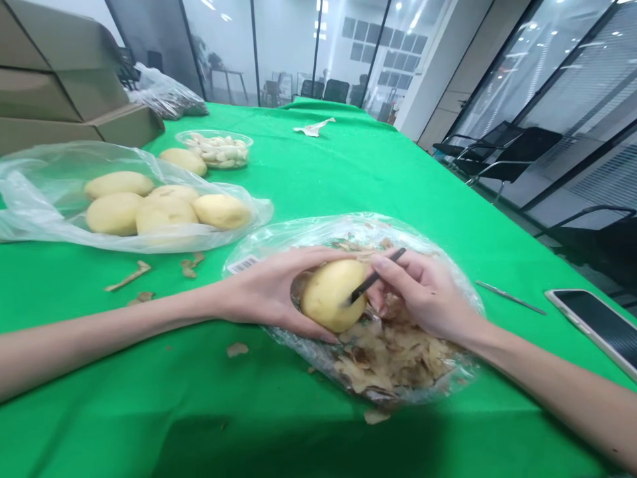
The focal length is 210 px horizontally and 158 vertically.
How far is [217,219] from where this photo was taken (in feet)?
0.862

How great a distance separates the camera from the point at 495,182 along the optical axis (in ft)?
6.840

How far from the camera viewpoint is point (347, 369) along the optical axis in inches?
6.42

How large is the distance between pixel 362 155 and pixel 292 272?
651 mm

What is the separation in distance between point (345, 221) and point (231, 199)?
164 millimetres

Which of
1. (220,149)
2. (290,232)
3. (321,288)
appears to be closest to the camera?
(321,288)

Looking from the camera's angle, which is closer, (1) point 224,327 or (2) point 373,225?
(1) point 224,327

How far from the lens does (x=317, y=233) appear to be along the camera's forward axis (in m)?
0.292

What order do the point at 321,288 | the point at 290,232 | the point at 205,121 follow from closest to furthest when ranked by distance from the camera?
the point at 321,288
the point at 290,232
the point at 205,121

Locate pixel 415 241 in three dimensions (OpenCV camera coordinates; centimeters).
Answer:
(14.8, 0.5, 30.5)

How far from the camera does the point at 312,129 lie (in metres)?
0.819

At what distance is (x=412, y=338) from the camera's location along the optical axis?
18.8 cm

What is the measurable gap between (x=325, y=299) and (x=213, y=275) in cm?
13.7

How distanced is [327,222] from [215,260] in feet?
0.513

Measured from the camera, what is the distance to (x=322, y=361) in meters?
0.166

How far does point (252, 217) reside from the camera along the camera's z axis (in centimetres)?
30.5

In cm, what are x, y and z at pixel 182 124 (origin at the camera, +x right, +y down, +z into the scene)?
(-42.8, -48.4, 69.0)

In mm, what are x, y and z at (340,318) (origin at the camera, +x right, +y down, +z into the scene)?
(18, 85, 169)

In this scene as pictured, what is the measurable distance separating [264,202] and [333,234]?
0.133m

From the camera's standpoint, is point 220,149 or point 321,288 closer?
point 321,288

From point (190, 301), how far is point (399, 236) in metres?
0.274

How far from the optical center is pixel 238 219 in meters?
0.285
